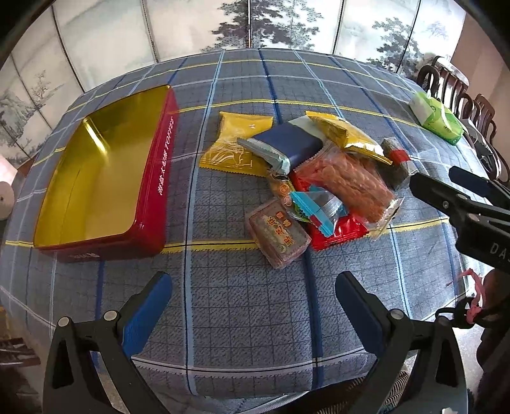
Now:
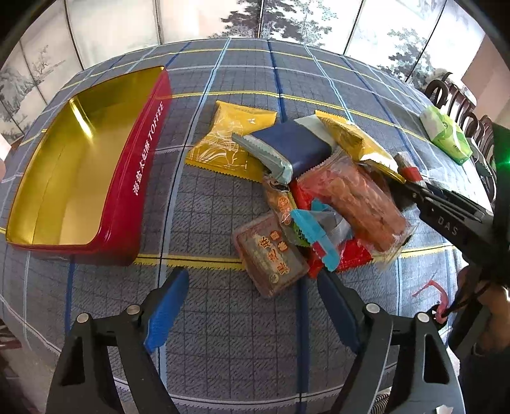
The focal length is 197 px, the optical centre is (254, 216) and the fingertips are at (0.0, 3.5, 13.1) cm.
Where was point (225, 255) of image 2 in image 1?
[240, 237]
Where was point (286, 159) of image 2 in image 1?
[284, 154]
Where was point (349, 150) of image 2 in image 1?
[336, 141]
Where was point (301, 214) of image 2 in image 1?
[298, 195]
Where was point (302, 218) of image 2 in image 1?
[300, 199]
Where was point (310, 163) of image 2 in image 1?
[305, 156]
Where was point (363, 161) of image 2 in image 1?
[349, 149]
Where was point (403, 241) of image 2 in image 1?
[392, 213]
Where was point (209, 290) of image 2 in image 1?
[229, 267]
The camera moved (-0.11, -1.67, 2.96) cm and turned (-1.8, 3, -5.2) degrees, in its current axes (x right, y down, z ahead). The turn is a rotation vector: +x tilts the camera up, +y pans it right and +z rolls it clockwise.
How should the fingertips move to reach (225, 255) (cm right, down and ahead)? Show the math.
Match in image 1: (240, 237)
Lens distortion: small
Without the rotation = (240, 237) rotated by (1.8, -3, 5.2) degrees = (228, 229)
Parallax in y = 229 - 255 = -26 px
Pixels from centre = 229 - 216 = 13 px
Depth = (focal length * move down - pixels from centre * move ahead) / parallax = (197 * (-1.67) - 13 * 2.96) / (-26) = (-328.99 - 38.48) / (-26) = -367.47 / (-26) = 14.1 cm
Right of the camera = (x - centre x) * depth / focal length = (225 - 254) * 14.1 / 197 = -2.1 cm
Down from the camera = (y - centre y) * depth / focal length = (255 - 216) * 14.1 / 197 = 2.8 cm
Offset = (right, down, depth) - fingertips = (-2.1, 2.8, 14.1) - (0.0, 3.5, 13.1) = (-2.1, -0.7, 1.0) cm
Would closing now pinch that exact spot? maybe
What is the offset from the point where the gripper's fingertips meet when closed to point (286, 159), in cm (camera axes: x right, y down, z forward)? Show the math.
Match in image 1: (284, 154)
Lens distortion: small
Without the rotation = (284, 154) rotated by (1.8, -3, 5.2) degrees = (280, 150)
Parallax in y = 150 - 159 = -9 px, too small to triangulate
Depth by eye: about 14.2 cm
Right of the camera: about 2.4 cm
Down from the camera: about -4.3 cm
Offset = (right, down, depth) - fingertips = (2.4, -4.3, 14.2) - (0.0, 3.5, 13.1) = (2.4, -7.8, 1.1) cm
Would closing now pinch that exact spot? no
